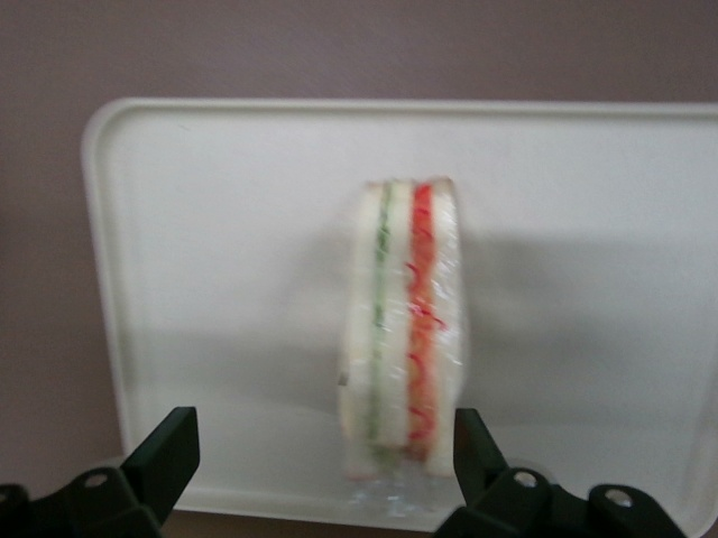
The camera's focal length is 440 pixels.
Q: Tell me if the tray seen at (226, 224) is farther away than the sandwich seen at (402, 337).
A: Yes.
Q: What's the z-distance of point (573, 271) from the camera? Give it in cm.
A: 24.3 centimetres.
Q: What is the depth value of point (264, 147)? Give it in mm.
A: 240 millimetres.
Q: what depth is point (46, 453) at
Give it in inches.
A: 12.2 inches.
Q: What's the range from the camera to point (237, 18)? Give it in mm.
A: 225 millimetres.
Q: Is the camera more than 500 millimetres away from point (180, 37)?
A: No.
